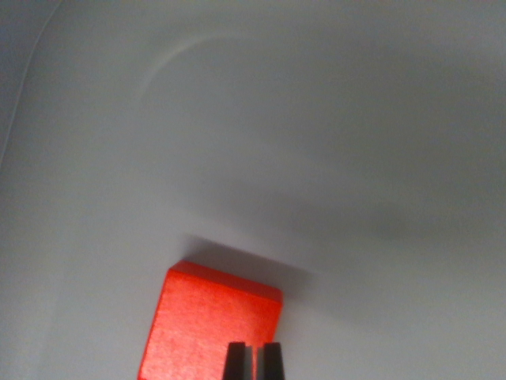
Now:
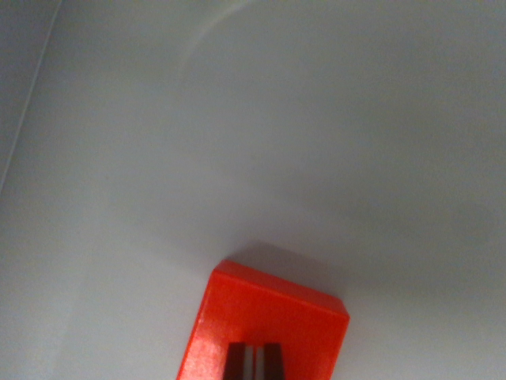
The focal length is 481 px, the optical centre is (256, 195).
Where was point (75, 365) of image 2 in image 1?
[55, 353]
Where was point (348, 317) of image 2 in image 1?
[281, 303]
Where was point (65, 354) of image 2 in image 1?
[46, 344]
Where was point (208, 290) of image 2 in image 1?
[165, 287]
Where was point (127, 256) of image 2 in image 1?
[98, 259]
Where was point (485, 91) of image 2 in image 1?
[393, 113]
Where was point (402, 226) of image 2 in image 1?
[328, 227]
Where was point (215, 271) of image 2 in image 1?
[171, 270]
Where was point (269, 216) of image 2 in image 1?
[218, 222]
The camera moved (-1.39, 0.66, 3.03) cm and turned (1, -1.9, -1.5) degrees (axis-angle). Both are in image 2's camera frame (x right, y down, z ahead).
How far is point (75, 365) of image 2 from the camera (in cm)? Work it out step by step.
In image 1: (55, 353)
Lens distortion: small
With the camera's turn undone = (55, 353) rotated by (-1, 1.9, 1.5) degrees = (68, 355)
Shift in y = 355 − 365 = -10 px
Pixels from centre = 355 − 195 = 160 px
Depth = (focal length × move down − pixels from centre × move ahead) / shift = (481 × 0.66 − 160 × 3.03) / (-10) = (317.46 − 484.8) / (-10) = -167.34 / (-10) = 16.7 cm
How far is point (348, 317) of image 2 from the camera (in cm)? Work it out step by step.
In image 1: (281, 303)
Lens distortion: small
With the camera's turn undone = (281, 303) rotated by (-1, 1.9, 1.5) degrees = (294, 313)
Shift in x = 294 − 348 = -54 px
Pixels from centre = 294 − 256 = 38 px
Depth = (focal length × move right − pixels from centre × move ahead) / shift = (481 × (-1.39) − 38 × 3.03) / (-54) = (-668.59 − 115.14) / (-54) = -783.73 / (-54) = 14.5 cm
